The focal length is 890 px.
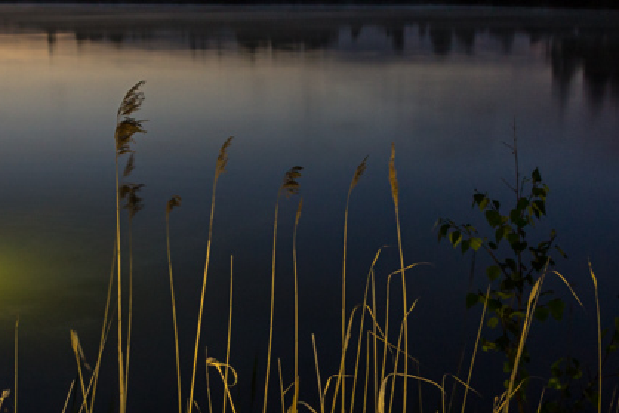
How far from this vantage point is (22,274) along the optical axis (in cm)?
666

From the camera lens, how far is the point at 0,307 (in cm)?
593

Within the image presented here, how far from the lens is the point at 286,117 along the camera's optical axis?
50.1ft

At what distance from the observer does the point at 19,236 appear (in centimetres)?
779

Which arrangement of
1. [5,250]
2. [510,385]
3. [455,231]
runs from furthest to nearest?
1. [5,250]
2. [455,231]
3. [510,385]

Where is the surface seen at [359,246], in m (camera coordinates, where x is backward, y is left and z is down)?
(-7.81, -0.42, 0.34)

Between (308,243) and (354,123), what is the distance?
7.23 m

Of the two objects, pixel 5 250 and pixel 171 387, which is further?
pixel 5 250

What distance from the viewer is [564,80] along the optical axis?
22.3m

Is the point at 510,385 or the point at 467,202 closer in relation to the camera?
the point at 510,385

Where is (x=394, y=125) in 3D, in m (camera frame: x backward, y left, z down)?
(-14.72, -1.37, -1.34)

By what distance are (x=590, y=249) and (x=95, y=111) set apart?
32.8 ft

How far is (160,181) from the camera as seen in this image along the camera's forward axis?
33.6 ft

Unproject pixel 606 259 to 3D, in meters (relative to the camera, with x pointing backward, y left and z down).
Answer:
(-7.67, -2.42, 0.43)

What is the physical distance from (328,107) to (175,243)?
9.33 m

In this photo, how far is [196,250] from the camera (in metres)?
7.46

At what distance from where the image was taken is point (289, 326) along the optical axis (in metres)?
6.13

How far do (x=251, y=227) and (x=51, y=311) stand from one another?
280 centimetres

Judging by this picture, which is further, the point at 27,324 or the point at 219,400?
the point at 27,324

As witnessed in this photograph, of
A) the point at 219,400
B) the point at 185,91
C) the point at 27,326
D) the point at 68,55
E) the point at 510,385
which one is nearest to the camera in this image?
the point at 510,385

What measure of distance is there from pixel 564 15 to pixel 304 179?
57.8 metres

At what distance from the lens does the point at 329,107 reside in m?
16.6

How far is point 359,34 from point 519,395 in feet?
121
